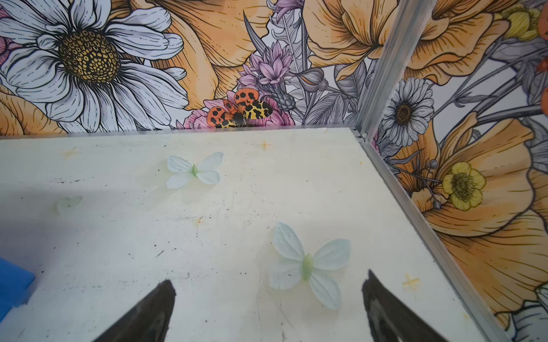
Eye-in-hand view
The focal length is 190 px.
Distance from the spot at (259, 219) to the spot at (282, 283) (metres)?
Just about 0.08 m.

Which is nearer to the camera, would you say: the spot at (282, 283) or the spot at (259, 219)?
The spot at (282, 283) is closer.

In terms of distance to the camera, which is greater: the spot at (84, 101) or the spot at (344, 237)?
The spot at (84, 101) is farther.

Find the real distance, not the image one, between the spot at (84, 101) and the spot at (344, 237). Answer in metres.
roughly 0.57 m

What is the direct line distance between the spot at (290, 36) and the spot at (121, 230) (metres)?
It's about 0.41 m.

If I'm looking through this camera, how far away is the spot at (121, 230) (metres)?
About 0.26 m.

